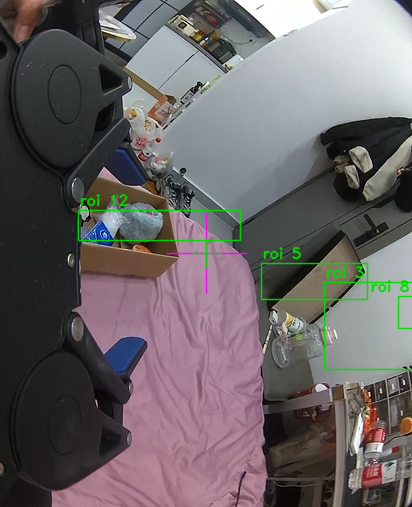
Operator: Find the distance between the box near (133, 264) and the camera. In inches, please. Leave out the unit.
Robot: 15.5
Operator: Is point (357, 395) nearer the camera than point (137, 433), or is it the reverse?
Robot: point (137, 433)
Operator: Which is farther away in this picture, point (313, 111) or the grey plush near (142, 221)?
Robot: point (313, 111)
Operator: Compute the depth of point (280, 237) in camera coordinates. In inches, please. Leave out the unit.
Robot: 57.9
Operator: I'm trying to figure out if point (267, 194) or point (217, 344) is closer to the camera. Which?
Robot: point (217, 344)
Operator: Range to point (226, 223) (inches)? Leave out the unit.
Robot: 71.8
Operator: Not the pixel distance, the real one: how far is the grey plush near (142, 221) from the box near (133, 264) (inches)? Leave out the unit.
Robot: 3.4
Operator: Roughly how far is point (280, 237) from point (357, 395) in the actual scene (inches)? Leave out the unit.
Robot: 44.8
